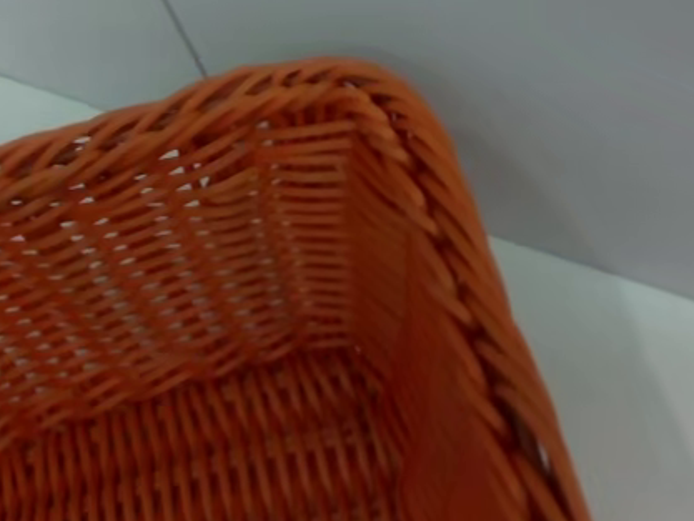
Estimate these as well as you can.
> Guess how far pixel (79, 350) is from the lens. (Unit: inches) Format: JSON
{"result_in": 12.8}
> Camera-to-basket seen at (185, 372) range in inches? Format: JSON
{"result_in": 13.3}
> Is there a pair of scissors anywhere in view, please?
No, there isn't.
> How far does pixel (619, 481) lie from the point of view of this shot in inches? Format: JSON
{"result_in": 11.4}
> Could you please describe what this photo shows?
The photo looks down into the corner of an orange-red woven basket with a thick braided rim. The part of the basket in view appears empty. Behind and beside it are plain, pale grey-white surfaces, and the image is a little blurry.
> How much distance separates the camera from pixel (288, 511) in inches? Format: JSON
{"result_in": 12.2}
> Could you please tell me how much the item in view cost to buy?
Sorry, the photo can't tell me that.
